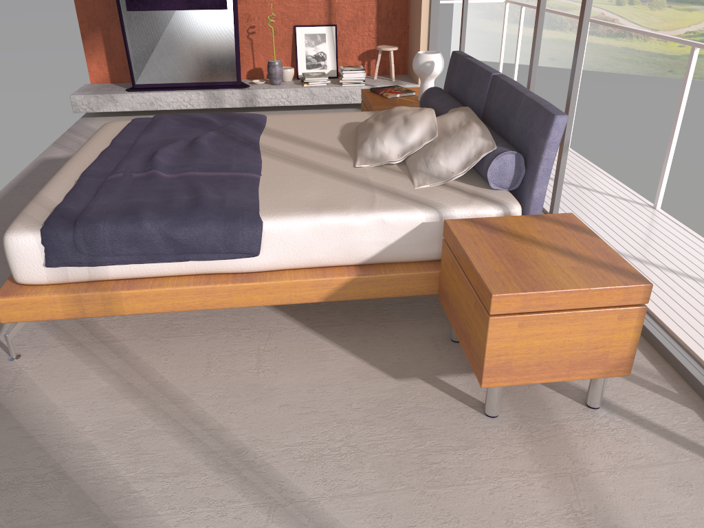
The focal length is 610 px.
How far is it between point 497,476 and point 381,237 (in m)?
1.09

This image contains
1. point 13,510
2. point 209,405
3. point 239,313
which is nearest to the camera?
point 13,510

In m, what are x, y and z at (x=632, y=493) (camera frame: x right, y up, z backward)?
(0.91, -0.75, -1.98)

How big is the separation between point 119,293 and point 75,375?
1.26 ft

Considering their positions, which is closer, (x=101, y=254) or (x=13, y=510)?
(x=13, y=510)

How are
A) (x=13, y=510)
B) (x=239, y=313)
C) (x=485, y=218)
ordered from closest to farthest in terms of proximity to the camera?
(x=13, y=510), (x=485, y=218), (x=239, y=313)

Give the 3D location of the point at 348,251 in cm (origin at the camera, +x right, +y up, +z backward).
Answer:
(-2, 6, -266)

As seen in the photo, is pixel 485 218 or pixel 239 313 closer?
pixel 485 218

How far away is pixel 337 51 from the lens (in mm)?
6753

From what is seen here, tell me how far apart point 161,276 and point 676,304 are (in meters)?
2.36

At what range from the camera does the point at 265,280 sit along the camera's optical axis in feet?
8.60

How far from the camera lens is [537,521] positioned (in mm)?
1883

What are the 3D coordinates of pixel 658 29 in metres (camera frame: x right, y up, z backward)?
(9.84, 7.54, -19.59)

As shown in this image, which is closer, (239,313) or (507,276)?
(507,276)

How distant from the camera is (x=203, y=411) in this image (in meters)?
2.34

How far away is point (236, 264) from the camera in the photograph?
263 centimetres

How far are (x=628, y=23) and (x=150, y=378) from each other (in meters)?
21.7

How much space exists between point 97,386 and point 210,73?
4.51 metres

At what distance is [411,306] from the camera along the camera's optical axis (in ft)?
9.87

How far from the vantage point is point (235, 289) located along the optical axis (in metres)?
2.62

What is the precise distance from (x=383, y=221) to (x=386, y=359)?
595 millimetres

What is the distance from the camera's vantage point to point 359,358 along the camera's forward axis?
8.64 feet

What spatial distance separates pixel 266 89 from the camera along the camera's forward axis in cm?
629
